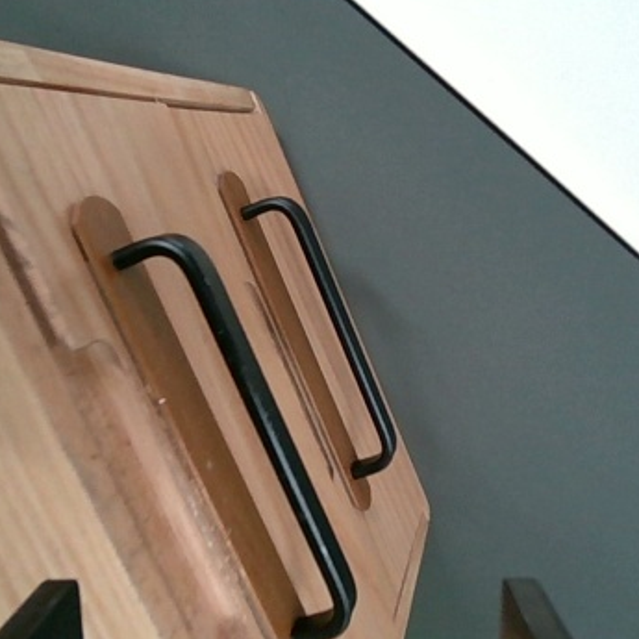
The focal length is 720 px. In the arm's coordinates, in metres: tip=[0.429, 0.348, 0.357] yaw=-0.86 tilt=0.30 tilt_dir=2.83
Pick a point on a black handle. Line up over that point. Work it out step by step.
Black handle: pixel (313, 628)
Going straight down, the gripper lands at: (453, 276)
Offset right in the picture ≈ -0.025 m
Offset up in the picture ≈ -0.088 m
Picture right, in the arm's axes = (cos(yaw), sin(yaw)) = (cos(-0.86), sin(-0.86)) = (0.652, -0.758)
Picture up, in the arm's axes = (-sin(yaw), cos(yaw)) = (0.758, 0.652)
Move = offset right · picture right + offset up · picture up = -0.025 · (0.652, -0.758) + (-0.088) · (0.758, 0.652) = (-0.083, -0.038) m
Target = tip + move = (0.429, 0.348) + (-0.083, -0.038) = (0.346, 0.310) m
Length of the move = √((-0.083)² + (-0.038)²) = 0.091 m
Lined up before moving (within 0.02 m)? 0.091 ≥ 0.02, so no
